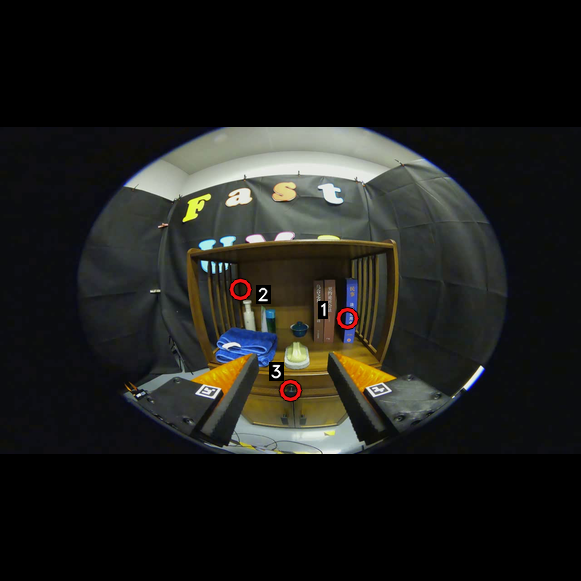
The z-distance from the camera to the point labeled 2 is 67cm.
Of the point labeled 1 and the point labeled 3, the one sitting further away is the point labeled 1.
